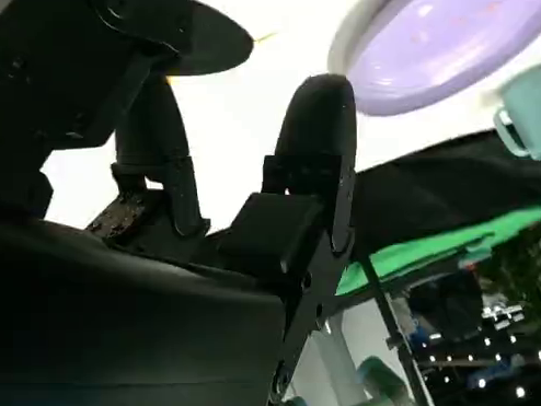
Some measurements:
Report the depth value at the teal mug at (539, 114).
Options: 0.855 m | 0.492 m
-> 0.492 m
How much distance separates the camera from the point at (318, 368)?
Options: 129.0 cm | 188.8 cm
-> 188.8 cm
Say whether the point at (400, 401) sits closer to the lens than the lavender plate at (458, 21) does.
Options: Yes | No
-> No
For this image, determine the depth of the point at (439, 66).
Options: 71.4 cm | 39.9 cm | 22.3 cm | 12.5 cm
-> 39.9 cm
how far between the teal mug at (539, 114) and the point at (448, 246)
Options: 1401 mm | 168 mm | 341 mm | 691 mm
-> 691 mm
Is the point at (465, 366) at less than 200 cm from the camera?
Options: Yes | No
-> No
